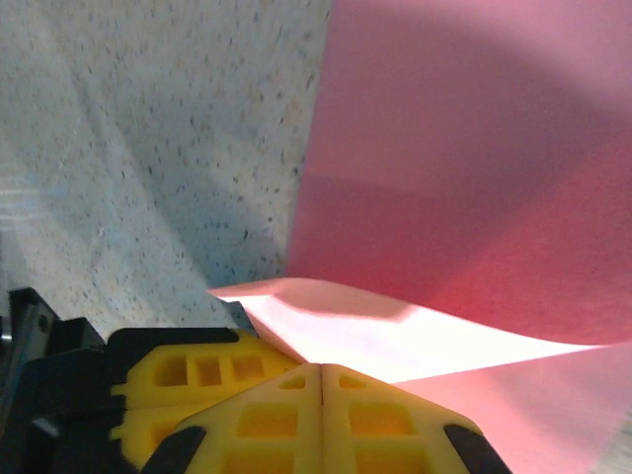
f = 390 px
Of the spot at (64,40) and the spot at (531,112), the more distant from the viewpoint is the spot at (64,40).
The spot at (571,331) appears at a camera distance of 88 mm.
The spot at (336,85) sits 119 mm from the camera.
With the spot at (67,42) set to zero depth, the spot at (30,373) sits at -124 mm.
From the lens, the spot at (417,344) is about 108 mm away.
